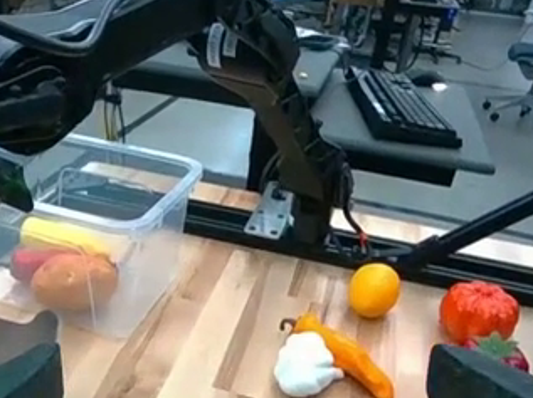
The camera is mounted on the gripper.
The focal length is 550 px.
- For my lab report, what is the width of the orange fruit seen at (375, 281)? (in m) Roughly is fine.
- Roughly 0.06 meters
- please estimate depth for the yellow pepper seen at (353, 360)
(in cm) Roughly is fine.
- Roughly 53 centimeters
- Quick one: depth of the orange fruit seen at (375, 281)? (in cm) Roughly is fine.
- Roughly 62 centimeters
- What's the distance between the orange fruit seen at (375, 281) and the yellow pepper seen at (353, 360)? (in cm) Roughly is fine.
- Roughly 13 centimeters
